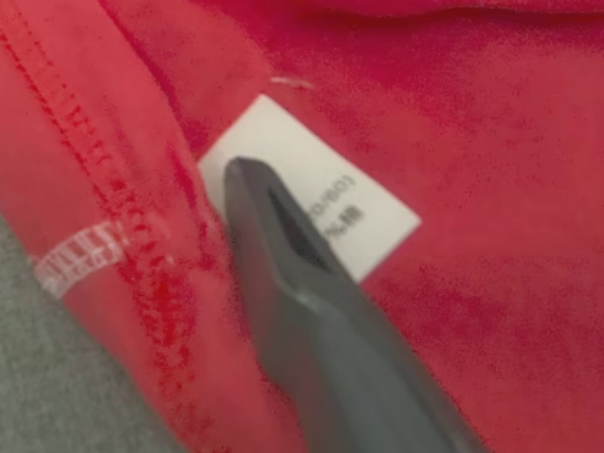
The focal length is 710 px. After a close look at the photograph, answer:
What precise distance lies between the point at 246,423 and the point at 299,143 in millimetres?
46

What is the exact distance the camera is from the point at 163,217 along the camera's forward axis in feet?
0.347

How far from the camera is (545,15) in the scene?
141 mm

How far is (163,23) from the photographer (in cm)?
11.7

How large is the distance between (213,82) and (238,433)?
0.185 ft

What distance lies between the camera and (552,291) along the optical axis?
0.404 ft

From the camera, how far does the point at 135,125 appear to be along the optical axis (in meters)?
0.109

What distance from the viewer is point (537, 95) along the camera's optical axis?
0.443ft

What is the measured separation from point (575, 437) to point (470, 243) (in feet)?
0.102

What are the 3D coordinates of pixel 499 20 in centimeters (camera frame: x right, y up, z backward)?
(3.4, 3.7, -13.8)

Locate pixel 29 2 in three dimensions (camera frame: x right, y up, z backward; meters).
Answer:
(-0.045, 0.039, -0.109)

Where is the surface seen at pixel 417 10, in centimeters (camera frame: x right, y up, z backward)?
(2.0, 3.9, -13.3)

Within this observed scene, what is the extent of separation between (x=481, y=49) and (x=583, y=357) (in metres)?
0.053

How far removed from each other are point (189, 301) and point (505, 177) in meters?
0.057

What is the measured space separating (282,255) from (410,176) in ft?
0.129

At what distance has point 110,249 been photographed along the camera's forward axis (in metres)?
0.103

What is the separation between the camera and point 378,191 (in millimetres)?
121

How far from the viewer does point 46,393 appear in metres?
0.103
